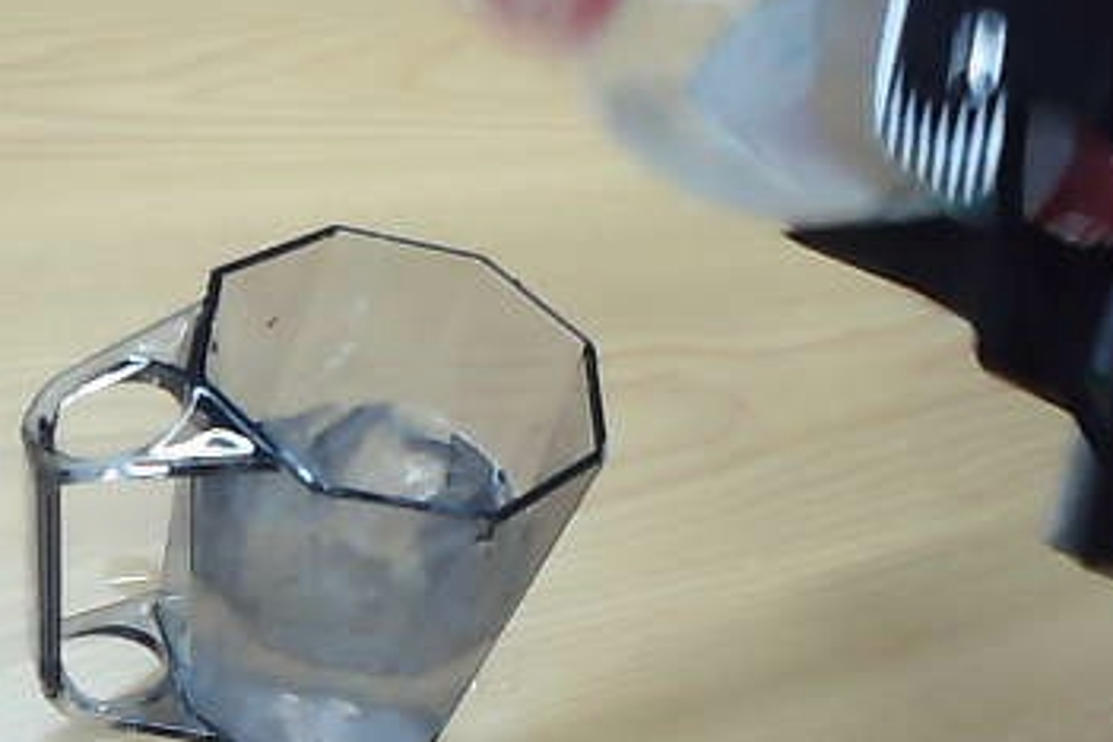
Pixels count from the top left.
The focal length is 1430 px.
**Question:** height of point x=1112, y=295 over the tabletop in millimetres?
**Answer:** 151

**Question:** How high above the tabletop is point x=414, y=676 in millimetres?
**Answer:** 53

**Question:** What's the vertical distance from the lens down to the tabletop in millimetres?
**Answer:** 277

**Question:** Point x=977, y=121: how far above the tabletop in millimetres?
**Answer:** 185

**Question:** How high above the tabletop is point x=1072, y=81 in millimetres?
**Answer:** 193

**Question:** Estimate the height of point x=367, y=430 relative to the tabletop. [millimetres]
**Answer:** 61

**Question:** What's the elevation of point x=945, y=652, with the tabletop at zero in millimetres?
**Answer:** 0

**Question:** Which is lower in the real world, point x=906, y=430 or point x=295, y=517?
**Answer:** point x=906, y=430

